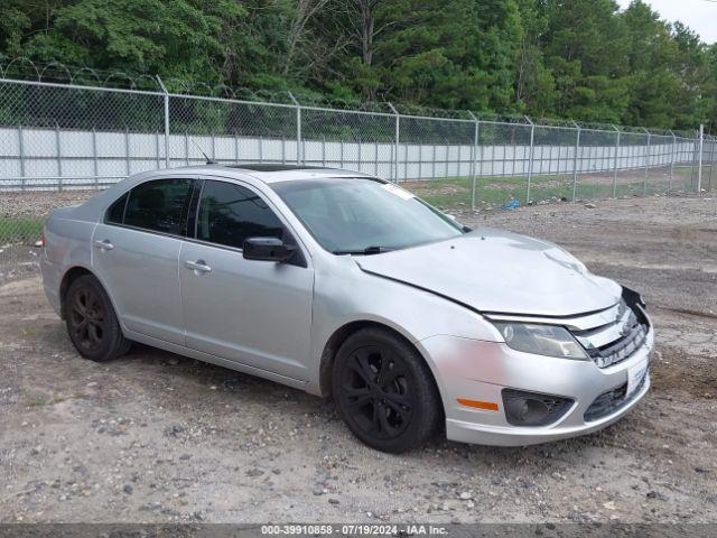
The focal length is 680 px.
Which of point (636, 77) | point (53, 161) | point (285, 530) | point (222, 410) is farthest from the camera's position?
point (636, 77)

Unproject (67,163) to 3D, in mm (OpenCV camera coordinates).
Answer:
(-8654, -3152, 20297)

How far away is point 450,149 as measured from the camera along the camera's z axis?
20.6 meters

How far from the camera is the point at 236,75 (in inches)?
1206

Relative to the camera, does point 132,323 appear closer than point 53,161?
Yes

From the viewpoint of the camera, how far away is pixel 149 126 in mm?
20797

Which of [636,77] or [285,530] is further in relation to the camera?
[636,77]

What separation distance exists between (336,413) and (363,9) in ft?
115

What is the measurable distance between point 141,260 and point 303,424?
66.5 inches

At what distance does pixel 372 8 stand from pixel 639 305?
115 feet

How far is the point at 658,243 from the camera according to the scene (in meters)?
12.1

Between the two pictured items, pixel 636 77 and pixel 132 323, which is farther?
pixel 636 77

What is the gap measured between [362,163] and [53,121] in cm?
935

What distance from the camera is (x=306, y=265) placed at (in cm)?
399

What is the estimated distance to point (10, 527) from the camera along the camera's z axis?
3.05 metres

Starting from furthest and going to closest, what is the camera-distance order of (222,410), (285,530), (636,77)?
(636,77) → (222,410) → (285,530)

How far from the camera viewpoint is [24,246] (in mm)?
10250

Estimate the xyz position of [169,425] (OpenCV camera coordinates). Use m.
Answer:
(-1.14, 0.95, 4.13)

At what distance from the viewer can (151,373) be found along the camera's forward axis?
503 cm

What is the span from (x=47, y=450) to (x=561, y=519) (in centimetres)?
275

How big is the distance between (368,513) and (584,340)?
1.38 m

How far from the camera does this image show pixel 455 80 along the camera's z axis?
39.1 metres

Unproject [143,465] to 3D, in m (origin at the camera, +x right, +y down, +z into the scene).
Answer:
(-1.14, 1.05, 3.63)
